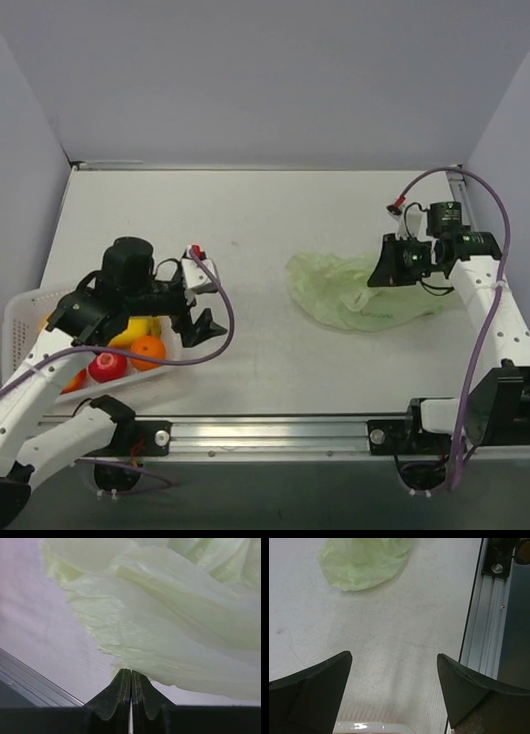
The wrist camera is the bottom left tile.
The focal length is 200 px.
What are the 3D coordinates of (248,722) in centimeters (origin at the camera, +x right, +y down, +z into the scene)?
(1.9, 1.4, 3.1)

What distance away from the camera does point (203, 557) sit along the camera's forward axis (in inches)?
9.69

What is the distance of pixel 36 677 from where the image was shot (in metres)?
0.454

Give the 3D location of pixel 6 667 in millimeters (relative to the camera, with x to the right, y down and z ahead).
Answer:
(-305, 77, 494)

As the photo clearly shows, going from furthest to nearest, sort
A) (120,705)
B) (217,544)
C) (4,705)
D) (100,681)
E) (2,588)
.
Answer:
(4,705)
(2,588)
(100,681)
(217,544)
(120,705)

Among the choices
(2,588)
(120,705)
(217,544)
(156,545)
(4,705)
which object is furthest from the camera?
(4,705)

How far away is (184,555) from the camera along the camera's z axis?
25.8 centimetres

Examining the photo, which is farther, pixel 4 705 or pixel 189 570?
pixel 4 705

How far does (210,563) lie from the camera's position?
0.242m

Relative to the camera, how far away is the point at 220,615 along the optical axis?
0.809 feet

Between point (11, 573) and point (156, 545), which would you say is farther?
point (11, 573)

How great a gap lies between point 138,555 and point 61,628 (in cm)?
21.6

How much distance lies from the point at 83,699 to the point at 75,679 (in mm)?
44

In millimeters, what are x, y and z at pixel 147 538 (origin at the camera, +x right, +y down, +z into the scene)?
(22, -125, 266)

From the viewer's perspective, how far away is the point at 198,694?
0.298 metres

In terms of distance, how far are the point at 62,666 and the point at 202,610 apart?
0.955ft

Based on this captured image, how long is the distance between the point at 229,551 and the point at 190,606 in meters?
0.073

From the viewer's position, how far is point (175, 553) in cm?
24.9

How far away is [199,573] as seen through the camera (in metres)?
0.244

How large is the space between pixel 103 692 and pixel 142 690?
0.019 m

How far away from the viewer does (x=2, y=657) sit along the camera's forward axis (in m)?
0.491

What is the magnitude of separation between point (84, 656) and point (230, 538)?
0.286 m

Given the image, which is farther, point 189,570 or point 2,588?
point 2,588
